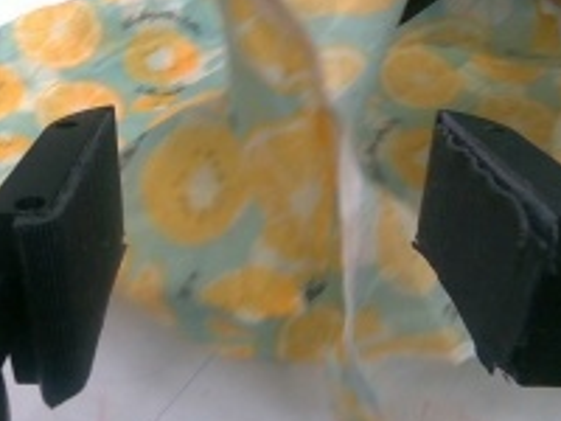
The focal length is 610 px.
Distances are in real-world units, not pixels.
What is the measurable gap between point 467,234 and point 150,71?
0.291 m

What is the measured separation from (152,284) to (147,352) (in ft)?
0.119

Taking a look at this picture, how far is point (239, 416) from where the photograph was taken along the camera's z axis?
0.840 feet

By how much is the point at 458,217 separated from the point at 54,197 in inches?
2.59

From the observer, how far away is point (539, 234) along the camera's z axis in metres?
0.085

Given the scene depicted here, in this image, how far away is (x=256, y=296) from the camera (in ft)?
0.826

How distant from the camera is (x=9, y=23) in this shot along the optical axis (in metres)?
0.354

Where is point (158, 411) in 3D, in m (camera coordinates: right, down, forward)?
(-0.052, 0.085, 0.255)

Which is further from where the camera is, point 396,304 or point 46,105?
point 46,105

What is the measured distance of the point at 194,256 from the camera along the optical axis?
250mm

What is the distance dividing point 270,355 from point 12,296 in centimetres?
19.8

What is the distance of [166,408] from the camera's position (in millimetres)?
255

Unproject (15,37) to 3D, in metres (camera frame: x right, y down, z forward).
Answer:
(-0.157, -0.102, 0.349)

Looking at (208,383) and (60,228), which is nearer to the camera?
(60,228)

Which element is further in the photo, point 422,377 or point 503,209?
point 422,377

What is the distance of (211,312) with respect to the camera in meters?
0.256

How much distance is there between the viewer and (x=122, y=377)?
26.1 cm

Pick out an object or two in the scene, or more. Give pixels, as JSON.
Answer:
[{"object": "hanging bag", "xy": [200, 172]}]
